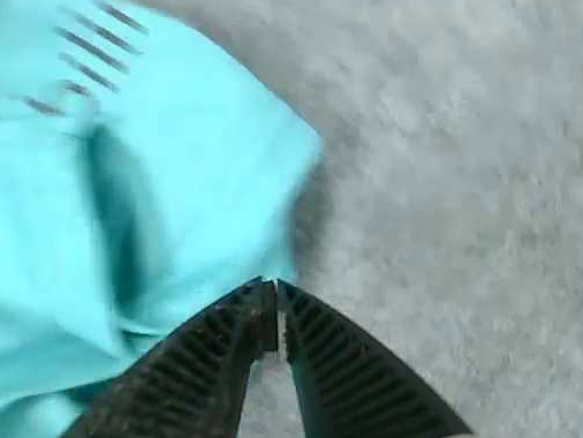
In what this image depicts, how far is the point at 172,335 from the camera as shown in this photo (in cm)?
10.7

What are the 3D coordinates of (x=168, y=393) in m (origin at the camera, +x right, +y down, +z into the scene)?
(-0.022, 0.031, 0.093)

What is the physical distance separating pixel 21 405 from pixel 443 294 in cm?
14.6

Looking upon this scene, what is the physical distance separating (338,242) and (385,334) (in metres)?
0.04

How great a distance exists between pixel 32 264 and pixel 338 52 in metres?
0.12

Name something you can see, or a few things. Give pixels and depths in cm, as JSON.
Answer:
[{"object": "teal shirt", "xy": [119, 183], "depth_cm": 15.5}]

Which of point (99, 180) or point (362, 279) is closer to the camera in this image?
point (99, 180)

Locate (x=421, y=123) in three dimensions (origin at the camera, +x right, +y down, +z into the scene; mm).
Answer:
(48, -35, 192)

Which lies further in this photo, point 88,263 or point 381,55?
point 381,55

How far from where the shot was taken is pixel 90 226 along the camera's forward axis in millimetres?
148

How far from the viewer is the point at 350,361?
10.2 centimetres

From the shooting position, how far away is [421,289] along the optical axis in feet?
0.66

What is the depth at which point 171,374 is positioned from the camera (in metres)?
0.10

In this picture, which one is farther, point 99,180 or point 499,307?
point 499,307

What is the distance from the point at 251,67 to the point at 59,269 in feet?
0.30

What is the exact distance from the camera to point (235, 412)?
0.10 m

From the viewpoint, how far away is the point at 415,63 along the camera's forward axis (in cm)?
18.9

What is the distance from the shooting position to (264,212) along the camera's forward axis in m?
0.15
